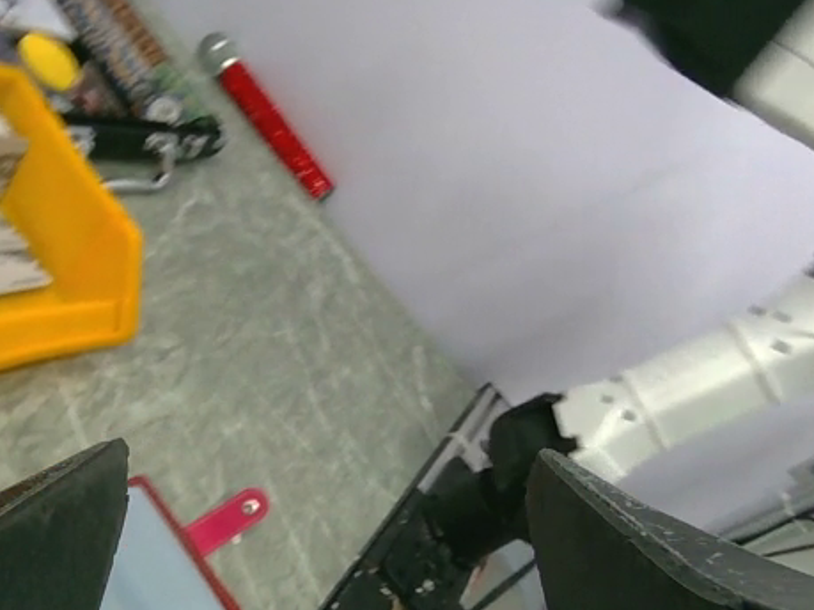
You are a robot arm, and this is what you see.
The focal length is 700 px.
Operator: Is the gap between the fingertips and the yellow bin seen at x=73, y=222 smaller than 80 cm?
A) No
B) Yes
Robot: B
